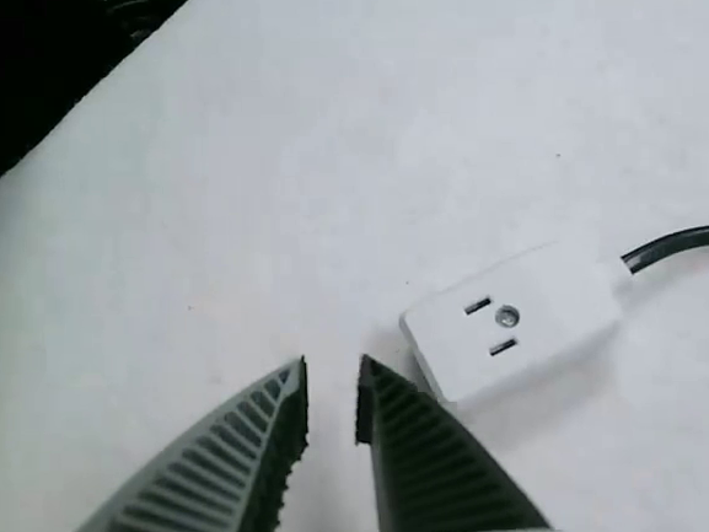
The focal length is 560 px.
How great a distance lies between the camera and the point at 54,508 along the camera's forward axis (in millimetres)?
165

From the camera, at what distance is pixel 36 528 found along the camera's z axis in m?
0.164

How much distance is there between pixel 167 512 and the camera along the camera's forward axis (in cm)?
8.6

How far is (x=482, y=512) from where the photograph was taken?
9.0 cm

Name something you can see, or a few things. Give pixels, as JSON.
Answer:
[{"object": "white outlet socket", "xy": [511, 324]}]

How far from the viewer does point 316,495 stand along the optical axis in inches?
5.94
